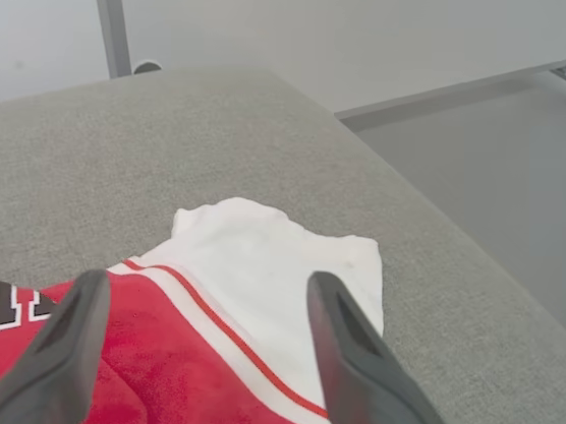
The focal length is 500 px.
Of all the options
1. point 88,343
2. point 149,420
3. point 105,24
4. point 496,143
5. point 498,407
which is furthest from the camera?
point 496,143

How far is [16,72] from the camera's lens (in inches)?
20.54

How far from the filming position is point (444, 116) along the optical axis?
1.048 meters

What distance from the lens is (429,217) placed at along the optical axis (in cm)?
33.2

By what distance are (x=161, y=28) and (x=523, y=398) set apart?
1.793ft

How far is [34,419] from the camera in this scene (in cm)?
7.1

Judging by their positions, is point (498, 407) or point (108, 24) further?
point (108, 24)

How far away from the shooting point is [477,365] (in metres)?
0.257

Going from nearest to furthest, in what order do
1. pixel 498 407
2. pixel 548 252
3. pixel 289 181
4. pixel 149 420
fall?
pixel 149 420 → pixel 498 407 → pixel 289 181 → pixel 548 252

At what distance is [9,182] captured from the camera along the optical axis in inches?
11.73

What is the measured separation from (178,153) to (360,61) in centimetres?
53.8

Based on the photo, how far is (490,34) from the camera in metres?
0.907

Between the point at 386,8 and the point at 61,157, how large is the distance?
0.593 meters

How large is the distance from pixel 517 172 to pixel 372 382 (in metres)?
0.939

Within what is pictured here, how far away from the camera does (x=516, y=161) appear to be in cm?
95.3

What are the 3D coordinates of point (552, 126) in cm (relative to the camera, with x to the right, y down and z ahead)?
(50.7, -16.4, 104.0)

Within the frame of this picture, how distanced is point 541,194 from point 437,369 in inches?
28.85

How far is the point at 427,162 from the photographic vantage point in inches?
37.09

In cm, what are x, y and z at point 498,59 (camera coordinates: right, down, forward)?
(38.1, -27.4, 96.0)

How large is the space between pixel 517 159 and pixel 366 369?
969 millimetres

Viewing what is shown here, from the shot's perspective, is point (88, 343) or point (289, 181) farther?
point (289, 181)

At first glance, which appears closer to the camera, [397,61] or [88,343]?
[88,343]

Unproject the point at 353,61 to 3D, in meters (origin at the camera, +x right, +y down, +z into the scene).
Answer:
(0.107, -0.233, 0.801)
